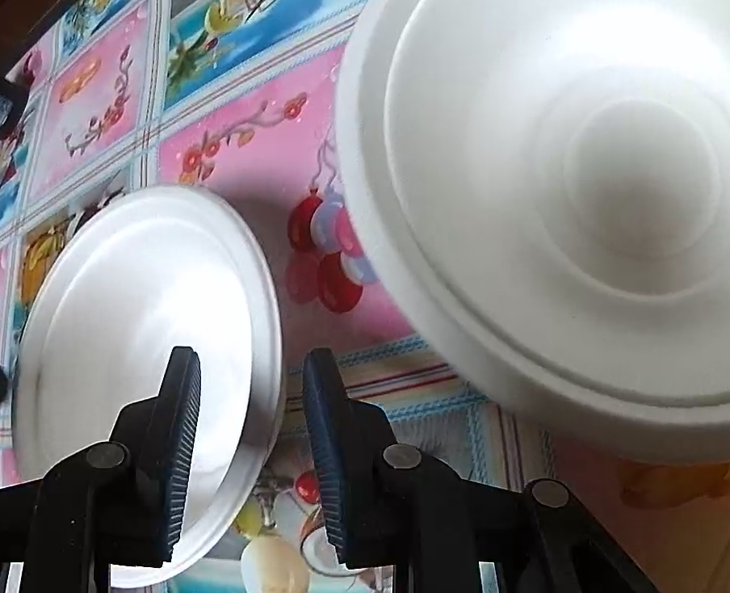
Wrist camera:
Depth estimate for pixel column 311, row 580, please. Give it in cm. 14.2
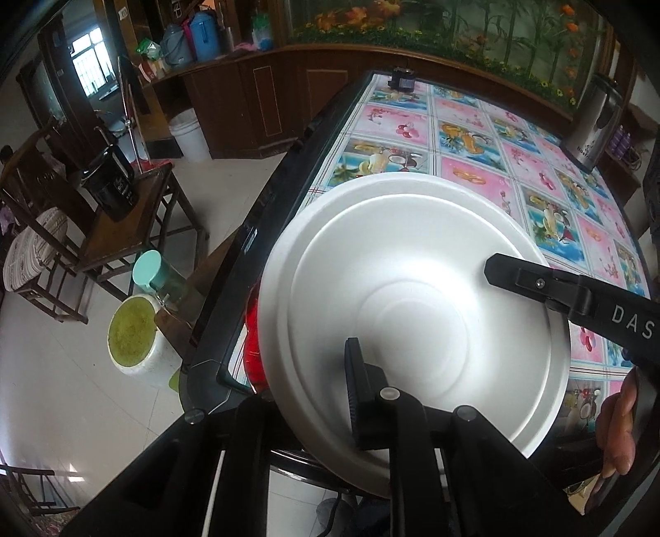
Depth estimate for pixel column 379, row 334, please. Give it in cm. 13.6
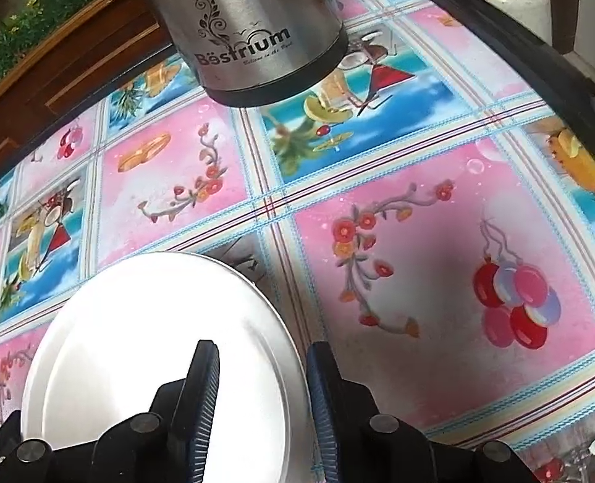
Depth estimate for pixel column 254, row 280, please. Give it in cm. 20.0
